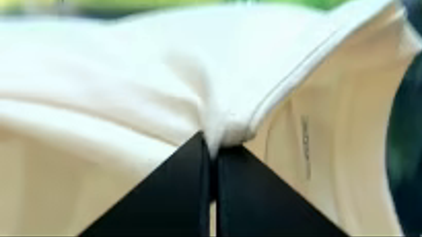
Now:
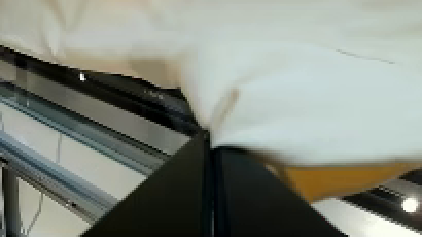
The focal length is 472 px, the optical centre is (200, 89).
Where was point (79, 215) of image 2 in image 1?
out of view
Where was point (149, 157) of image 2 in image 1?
out of view
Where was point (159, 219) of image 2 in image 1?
on the gripper
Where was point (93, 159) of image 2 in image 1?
out of view
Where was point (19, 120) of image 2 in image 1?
out of view
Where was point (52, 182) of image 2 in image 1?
out of view
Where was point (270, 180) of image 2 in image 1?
on the gripper
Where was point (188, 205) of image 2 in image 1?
on the gripper
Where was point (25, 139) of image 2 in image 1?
out of view
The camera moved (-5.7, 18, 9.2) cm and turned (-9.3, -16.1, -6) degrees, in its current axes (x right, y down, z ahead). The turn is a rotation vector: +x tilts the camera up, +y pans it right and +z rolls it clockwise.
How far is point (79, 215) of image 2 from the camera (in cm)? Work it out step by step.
In image 1: out of view, so can't triangulate
Estimated depth ≈ 51.0 cm
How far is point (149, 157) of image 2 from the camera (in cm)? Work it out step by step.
In image 1: out of view, so can't triangulate
Estimated depth ≈ 44.2 cm
